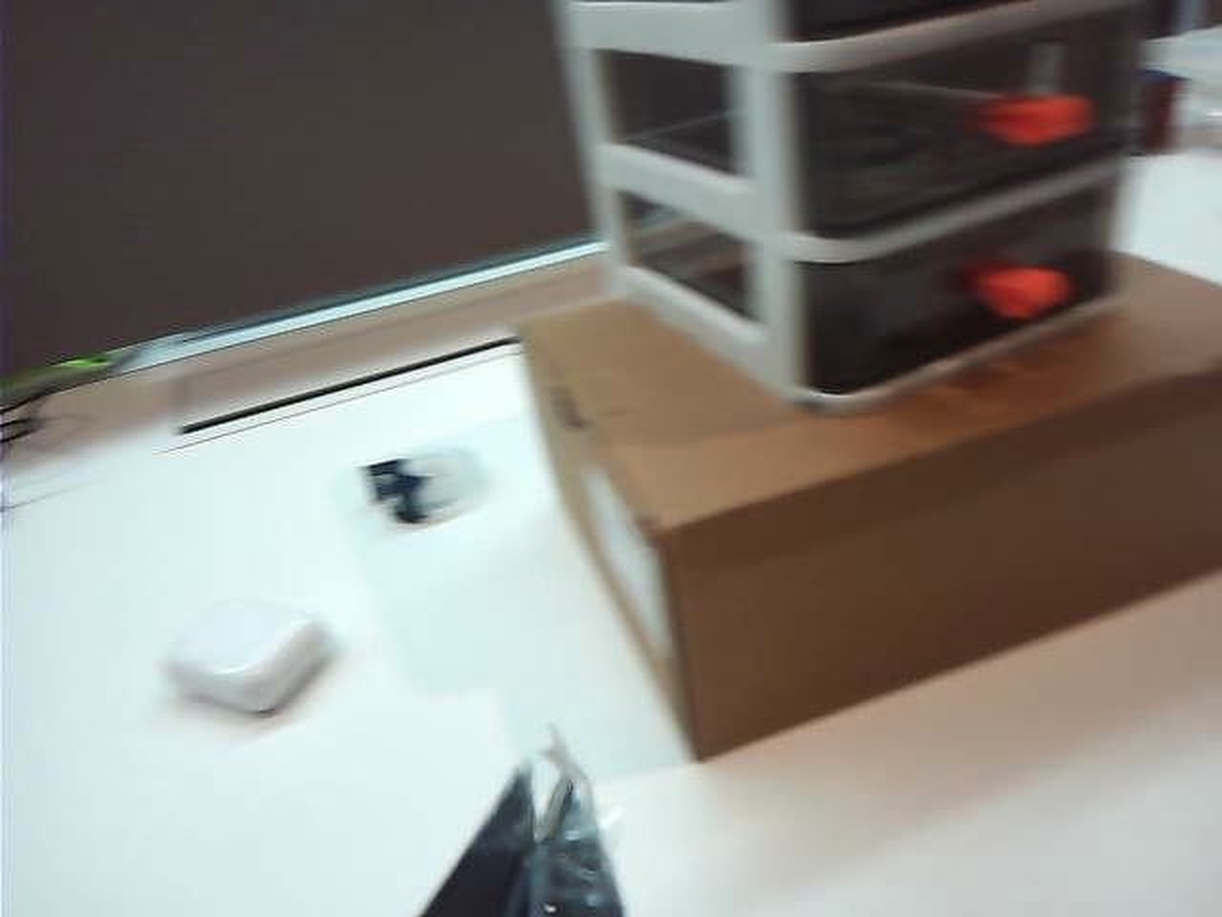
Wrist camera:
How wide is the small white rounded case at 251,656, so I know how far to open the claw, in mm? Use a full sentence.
From the image, the width of the small white rounded case at 251,656 is estimated at 51 mm.
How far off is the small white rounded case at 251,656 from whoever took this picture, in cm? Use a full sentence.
Looking through the camera, the small white rounded case at 251,656 is about 30.9 cm away.
